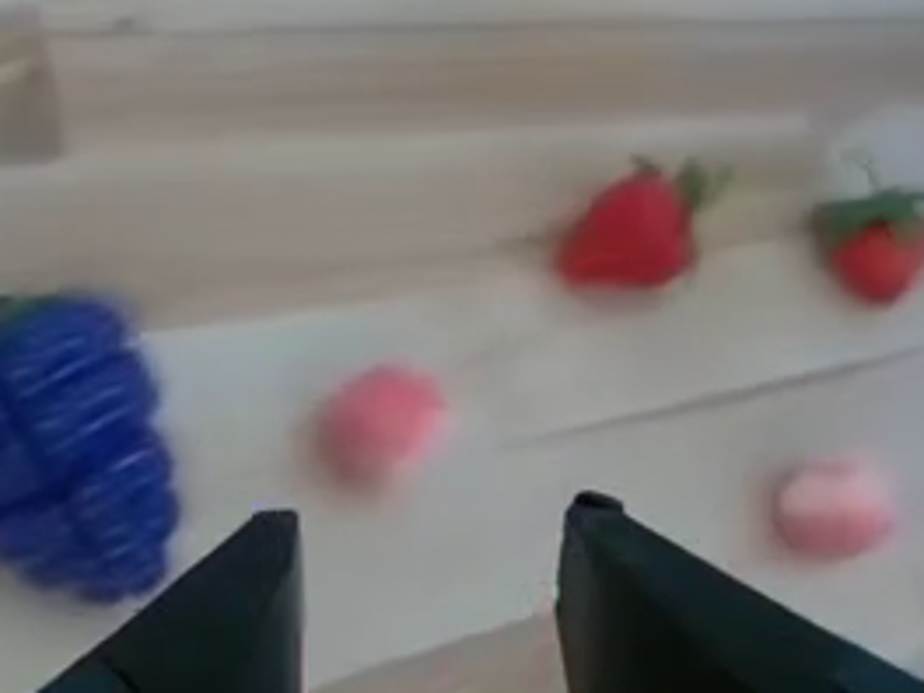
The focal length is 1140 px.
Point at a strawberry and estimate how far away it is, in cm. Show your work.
Location: (631, 243)
Edge pixels: (642, 162), (642, 288)
Size in pixels = 288 - 162 = 126 px
Actual size ≈ 3.6 cm
Distance = focal length · actual size / size in pixels = 1140 · 3.6 / 126 = 32.6 cm
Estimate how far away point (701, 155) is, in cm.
36.1
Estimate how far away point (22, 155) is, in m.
0.259
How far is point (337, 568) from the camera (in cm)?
26.9
